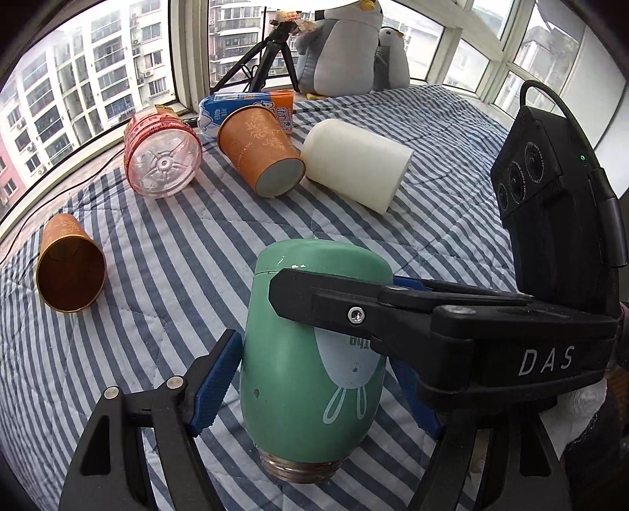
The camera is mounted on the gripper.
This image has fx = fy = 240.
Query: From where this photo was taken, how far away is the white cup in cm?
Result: 19.9
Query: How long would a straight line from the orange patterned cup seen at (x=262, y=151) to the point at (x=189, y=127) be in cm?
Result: 8.4
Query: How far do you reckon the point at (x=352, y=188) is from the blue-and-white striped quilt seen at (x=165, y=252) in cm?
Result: 18.0
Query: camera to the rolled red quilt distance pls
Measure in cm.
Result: not in frame
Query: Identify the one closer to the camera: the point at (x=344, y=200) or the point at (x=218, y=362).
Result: point at (x=218, y=362)
